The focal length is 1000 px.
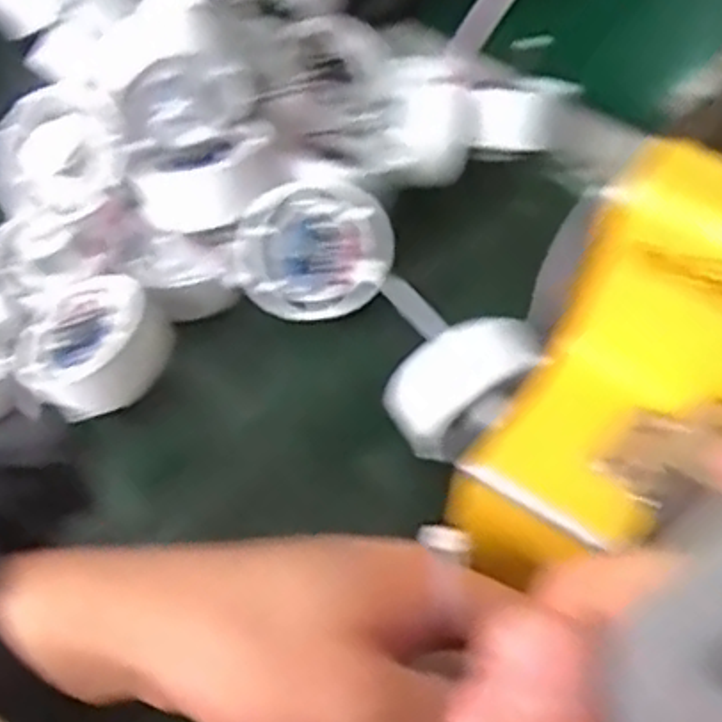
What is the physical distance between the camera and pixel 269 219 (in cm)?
40.9

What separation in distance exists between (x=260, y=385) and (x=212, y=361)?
0.025m

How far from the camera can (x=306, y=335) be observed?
41.7 cm

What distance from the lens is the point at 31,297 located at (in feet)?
1.338

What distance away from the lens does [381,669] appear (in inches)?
9.96

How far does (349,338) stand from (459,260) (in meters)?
0.076

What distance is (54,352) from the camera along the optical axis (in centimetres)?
39.1

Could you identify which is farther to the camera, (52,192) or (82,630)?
(52,192)

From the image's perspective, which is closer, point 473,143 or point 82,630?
point 82,630

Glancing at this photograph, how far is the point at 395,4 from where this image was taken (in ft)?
1.830

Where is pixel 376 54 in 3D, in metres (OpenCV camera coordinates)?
(0.005, -0.138, 0.481)

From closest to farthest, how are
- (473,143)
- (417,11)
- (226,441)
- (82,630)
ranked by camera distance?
(82,630) → (226,441) → (473,143) → (417,11)

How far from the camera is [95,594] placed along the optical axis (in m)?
0.251

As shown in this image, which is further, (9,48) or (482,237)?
(9,48)

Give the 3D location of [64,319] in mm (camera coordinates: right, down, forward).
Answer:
(-120, -17, 398)

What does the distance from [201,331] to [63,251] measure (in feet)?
0.222

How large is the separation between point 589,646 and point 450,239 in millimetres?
327

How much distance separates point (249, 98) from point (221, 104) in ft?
0.044

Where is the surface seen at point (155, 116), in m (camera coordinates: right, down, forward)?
(-0.081, -0.095, 0.399)

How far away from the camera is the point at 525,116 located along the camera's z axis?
441mm

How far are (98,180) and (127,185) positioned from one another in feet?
0.039

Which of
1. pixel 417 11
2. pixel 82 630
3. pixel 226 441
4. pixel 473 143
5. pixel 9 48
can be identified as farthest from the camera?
pixel 417 11

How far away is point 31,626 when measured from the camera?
0.247 m
